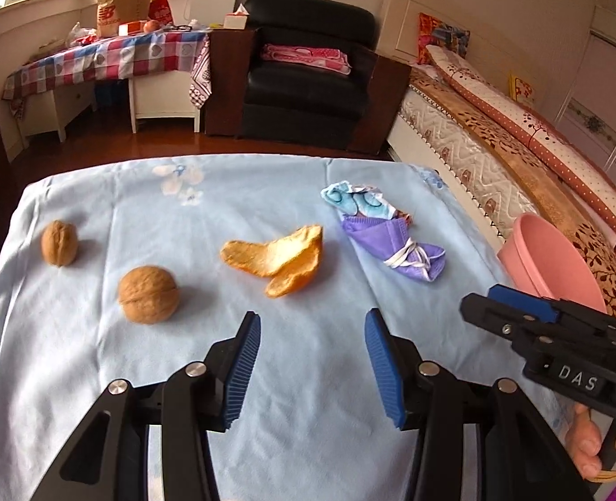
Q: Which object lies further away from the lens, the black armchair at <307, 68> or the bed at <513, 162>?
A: The black armchair
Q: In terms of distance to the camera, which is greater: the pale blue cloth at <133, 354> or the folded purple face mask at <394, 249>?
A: The folded purple face mask
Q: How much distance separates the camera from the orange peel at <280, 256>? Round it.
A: 0.19 m
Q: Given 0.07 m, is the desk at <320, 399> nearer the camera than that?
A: No
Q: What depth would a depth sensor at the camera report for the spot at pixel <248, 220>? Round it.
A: 0.23 m
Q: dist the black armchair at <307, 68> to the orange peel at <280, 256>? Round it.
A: 1.26 m
